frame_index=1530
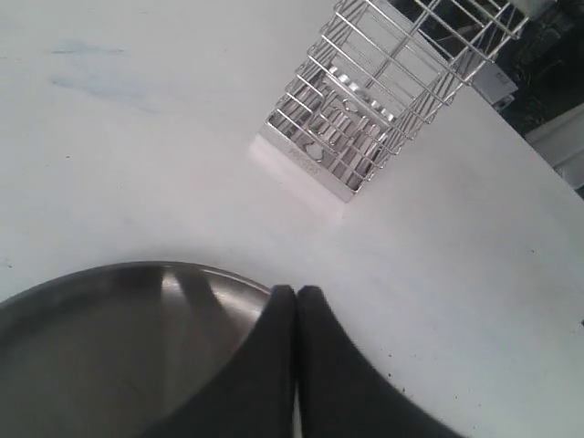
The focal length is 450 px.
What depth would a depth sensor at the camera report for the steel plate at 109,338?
Roughly 9.1 in.

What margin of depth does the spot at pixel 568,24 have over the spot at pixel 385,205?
About 105.5 in.

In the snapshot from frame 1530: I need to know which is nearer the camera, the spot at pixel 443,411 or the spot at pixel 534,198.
The spot at pixel 443,411 is closer to the camera.

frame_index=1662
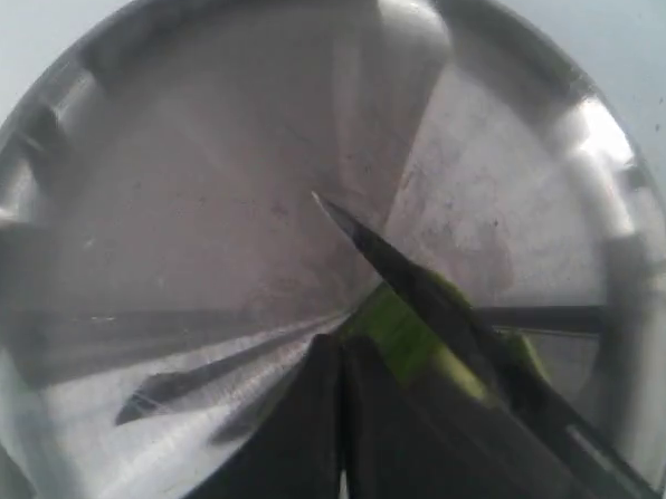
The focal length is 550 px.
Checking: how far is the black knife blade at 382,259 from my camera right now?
8.0 in or so.

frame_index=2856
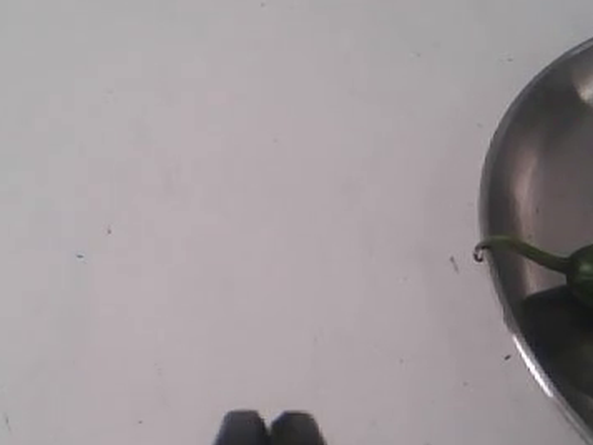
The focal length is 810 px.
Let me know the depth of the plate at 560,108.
Close to 13.6 in.

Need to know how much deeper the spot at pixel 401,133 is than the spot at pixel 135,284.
Close to 1.9 in.

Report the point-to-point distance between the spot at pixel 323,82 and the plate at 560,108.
It's about 4.0 in.

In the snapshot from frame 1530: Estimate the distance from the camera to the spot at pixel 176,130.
13.3 in or so.

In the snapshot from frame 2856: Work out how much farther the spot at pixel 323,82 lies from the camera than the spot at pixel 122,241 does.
Around 2.2 in, I think.

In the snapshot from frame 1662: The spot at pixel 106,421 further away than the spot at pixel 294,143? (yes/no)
No.

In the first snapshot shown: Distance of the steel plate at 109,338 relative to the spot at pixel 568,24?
Close to 145.7 in.

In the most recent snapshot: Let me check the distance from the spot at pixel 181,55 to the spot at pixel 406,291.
That's roughly 6.4 in.

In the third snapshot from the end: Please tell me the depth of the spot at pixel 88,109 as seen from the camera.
12.2 in from the camera.

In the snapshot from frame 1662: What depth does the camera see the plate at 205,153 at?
Roughly 7.7 in from the viewpoint.

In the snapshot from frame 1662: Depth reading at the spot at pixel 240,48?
Roughly 8.2 in.

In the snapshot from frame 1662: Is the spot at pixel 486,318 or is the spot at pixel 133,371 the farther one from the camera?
The spot at pixel 486,318, by depth.

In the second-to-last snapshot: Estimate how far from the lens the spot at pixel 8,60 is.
Approximately 7.4 in.

